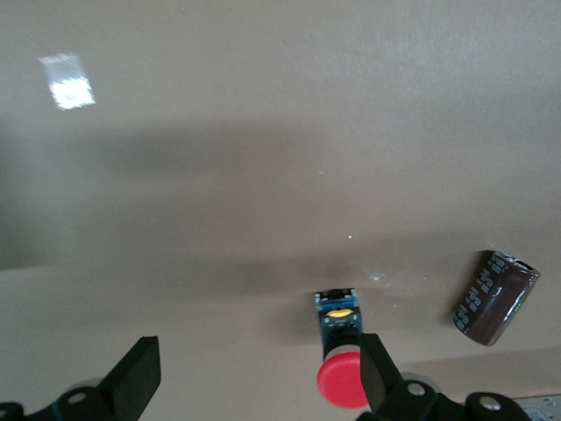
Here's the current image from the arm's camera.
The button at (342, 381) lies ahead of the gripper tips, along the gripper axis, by 2.4 centimetres.
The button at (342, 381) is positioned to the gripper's right.
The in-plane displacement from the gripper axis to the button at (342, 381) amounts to 4.4 centimetres right and 3.5 centimetres down.
